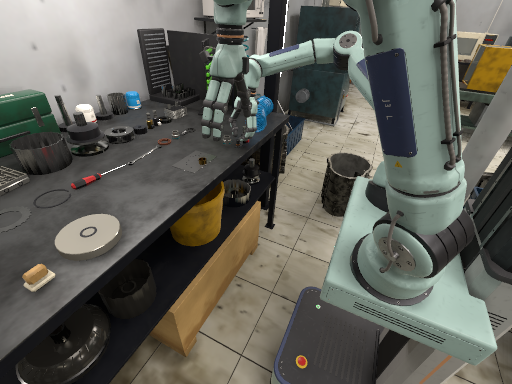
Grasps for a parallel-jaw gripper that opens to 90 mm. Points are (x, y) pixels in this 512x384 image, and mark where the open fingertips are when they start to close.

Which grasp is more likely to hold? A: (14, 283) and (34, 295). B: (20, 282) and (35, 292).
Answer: B

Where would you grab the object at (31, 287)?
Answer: [[15, 294], [61, 266]]

